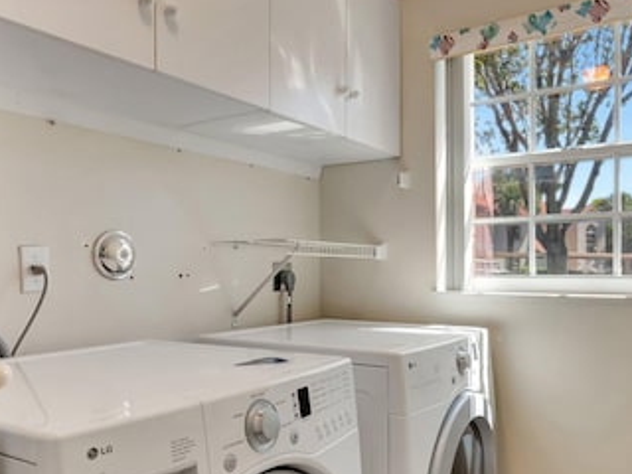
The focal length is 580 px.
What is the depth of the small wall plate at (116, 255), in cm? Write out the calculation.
Edges: (113, 230), (113, 280)
Actual span ≈ 14.8 cm
Span in the image = 280 − 230 = 50 px
Depth = focal length × actual span ÷ span in the image = 580 × 14.8 ÷ 50 = 171.7 cm
